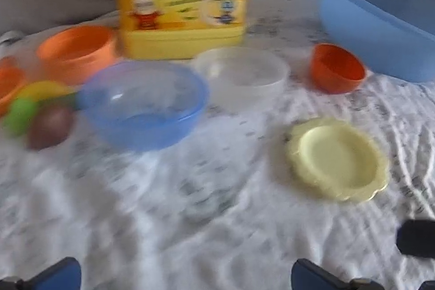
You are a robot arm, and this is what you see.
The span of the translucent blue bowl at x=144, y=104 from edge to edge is 102 millimeters.
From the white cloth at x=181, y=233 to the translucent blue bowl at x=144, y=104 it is 133 millimeters.
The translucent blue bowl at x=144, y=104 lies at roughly 302 millimeters from the camera.
